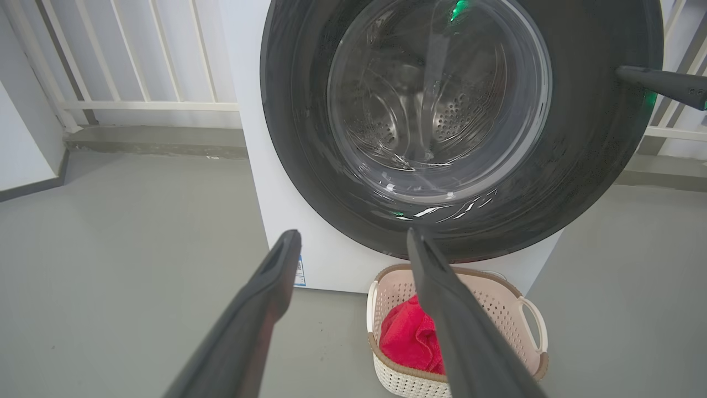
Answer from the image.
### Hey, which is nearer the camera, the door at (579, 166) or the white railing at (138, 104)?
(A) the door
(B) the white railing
(A) the door

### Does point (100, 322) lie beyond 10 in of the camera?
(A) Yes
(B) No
(A) Yes

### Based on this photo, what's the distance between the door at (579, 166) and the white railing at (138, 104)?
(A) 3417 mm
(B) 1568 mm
(B) 1568 mm

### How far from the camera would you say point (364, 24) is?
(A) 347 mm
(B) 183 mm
(A) 347 mm

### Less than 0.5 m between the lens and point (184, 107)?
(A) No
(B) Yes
(A) No

